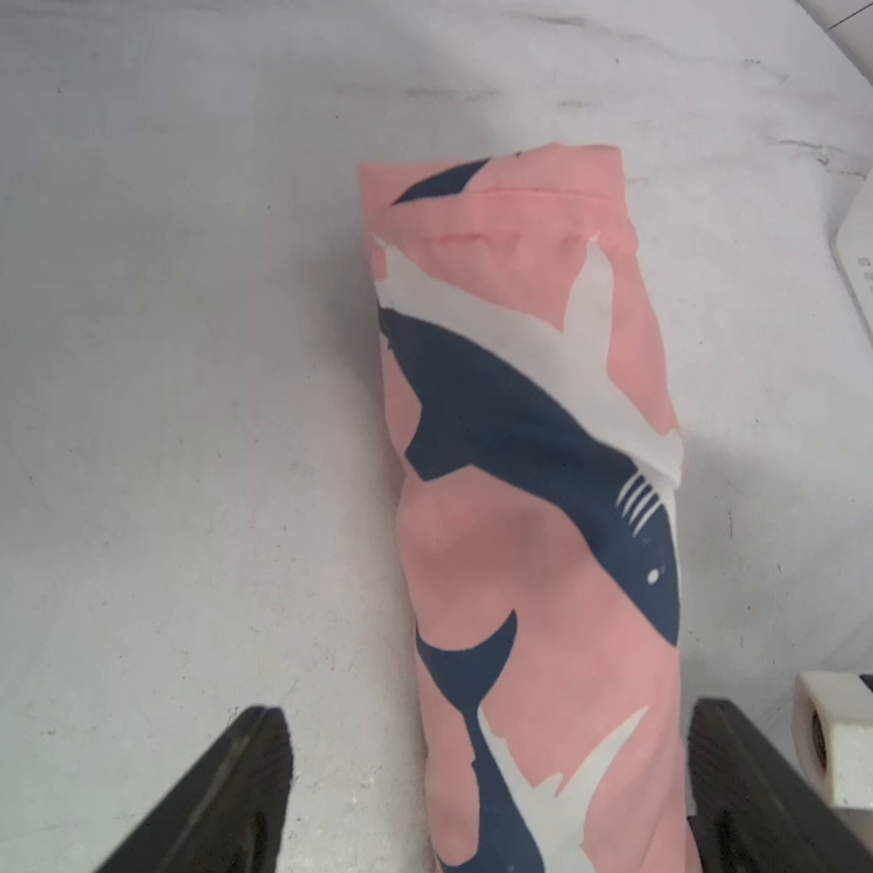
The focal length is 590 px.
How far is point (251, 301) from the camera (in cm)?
18.2
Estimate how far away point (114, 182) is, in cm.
16.3
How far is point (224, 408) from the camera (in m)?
0.176
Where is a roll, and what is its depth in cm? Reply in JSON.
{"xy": [531, 500], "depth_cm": 14.7}
